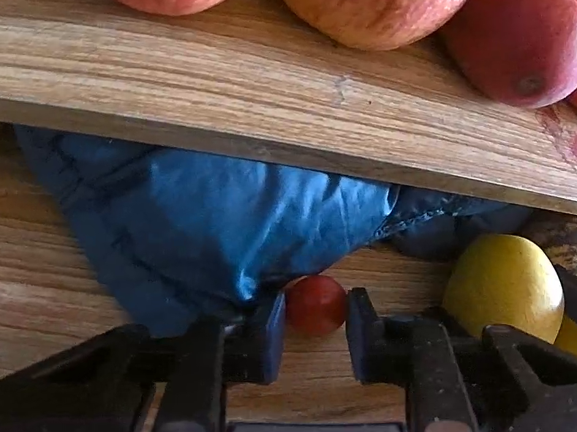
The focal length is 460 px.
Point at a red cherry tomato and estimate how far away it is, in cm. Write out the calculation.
Location: (316, 300)
Edge pixels: (315, 275), (317, 336)
Size in pixels = √((317 - 315)² + (336 - 275)²) = 61 px
Physical size ≈ 2.0 cm
Depth = focal length × physical size / size in pixels = 460 × 2.0 / 61 = 15.1 cm
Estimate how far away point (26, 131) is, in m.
0.121
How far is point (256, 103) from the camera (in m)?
0.123
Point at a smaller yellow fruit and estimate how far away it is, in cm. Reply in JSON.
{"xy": [503, 281], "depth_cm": 16.3}
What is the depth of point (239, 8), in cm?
13.5
